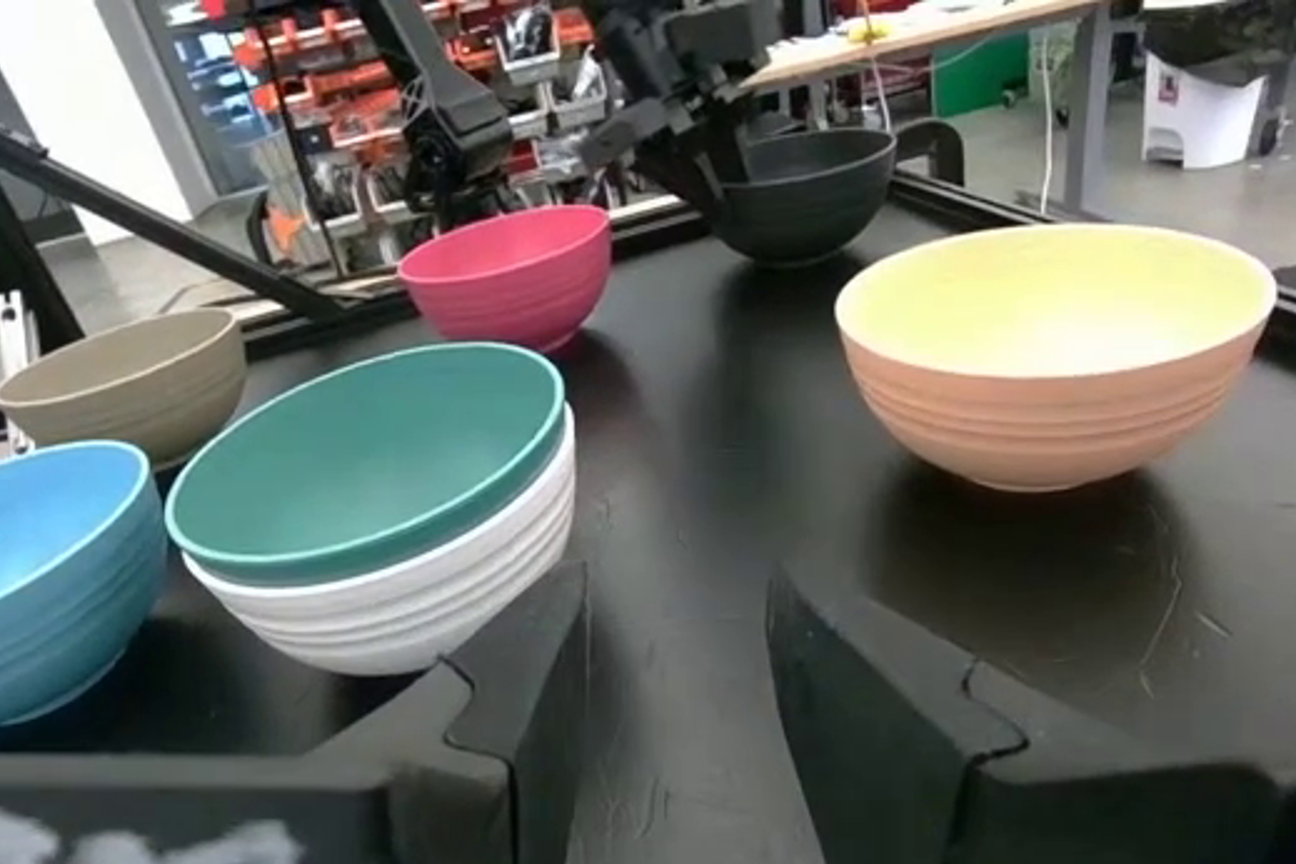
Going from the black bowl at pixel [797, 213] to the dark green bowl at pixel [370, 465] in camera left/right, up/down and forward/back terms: 24.2 centimeters to the left, 17.0 centimeters down and 18.1 centimeters back.
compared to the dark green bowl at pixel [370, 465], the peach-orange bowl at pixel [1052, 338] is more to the right in this shot.
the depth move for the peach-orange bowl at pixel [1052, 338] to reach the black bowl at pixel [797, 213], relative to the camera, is farther
